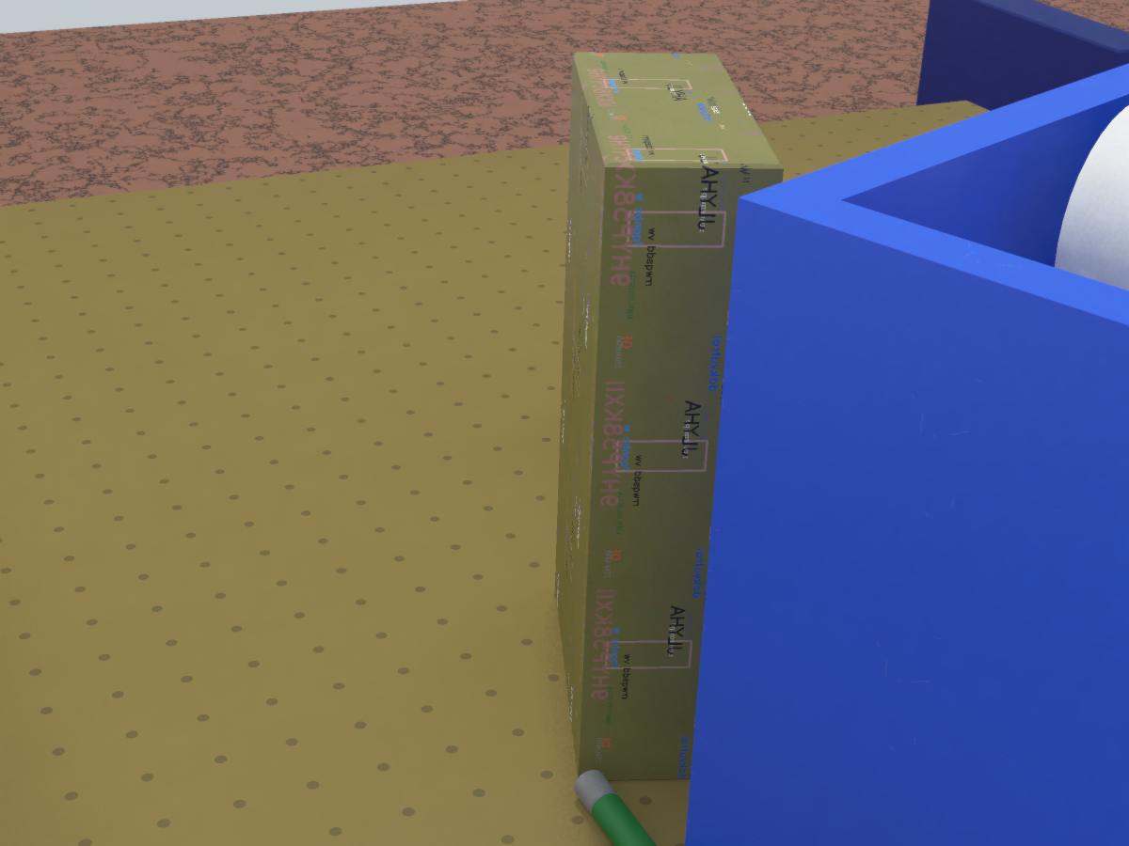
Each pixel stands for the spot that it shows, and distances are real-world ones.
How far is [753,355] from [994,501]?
0.057 m

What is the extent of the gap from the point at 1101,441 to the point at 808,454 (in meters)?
0.063

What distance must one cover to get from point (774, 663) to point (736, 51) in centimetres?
441.3

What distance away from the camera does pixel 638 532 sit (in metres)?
0.391

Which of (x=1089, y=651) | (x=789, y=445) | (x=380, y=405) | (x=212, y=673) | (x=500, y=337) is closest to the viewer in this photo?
(x=1089, y=651)

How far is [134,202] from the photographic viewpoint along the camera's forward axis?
2.619 feet

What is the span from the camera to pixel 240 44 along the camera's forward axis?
450.0 centimetres

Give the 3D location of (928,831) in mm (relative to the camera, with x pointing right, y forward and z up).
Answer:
(72, 330, -81)

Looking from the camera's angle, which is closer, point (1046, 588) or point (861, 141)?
point (1046, 588)

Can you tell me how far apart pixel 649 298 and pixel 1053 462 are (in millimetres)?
109

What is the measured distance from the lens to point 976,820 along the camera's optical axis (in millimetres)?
320

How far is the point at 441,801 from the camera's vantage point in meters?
0.416

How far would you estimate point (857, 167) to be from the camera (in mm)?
332

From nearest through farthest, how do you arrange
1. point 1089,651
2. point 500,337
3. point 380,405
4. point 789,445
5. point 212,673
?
point 1089,651 → point 789,445 → point 212,673 → point 380,405 → point 500,337

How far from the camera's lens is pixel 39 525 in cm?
52.9

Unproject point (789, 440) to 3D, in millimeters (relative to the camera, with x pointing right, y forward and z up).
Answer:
(44, 324, -3)

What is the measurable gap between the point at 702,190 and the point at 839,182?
0.126 feet

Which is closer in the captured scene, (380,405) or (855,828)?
(855,828)

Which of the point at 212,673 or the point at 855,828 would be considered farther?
the point at 212,673

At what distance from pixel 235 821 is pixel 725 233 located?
187mm

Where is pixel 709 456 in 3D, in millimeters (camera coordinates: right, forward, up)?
(34, 383, -8)

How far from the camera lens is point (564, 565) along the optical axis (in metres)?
0.465

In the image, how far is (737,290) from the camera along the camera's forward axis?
321 mm
